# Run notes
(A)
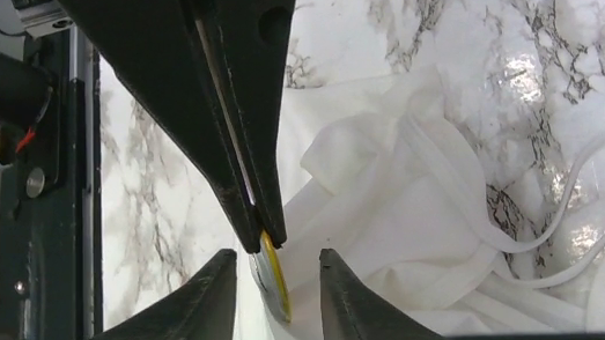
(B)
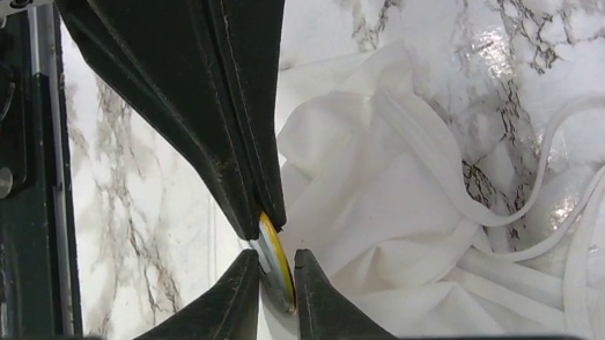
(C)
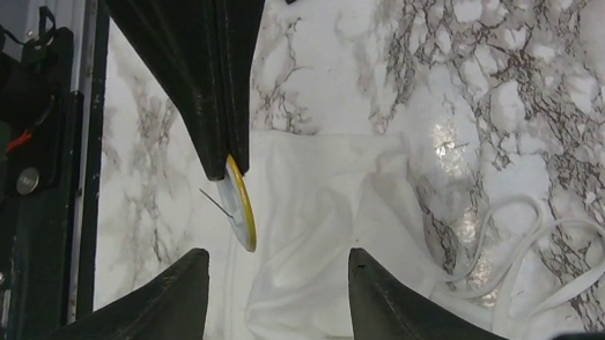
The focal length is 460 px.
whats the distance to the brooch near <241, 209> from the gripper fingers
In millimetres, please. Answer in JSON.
{"result_mm": 23}
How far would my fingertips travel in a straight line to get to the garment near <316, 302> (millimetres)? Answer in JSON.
{"result_mm": 155}
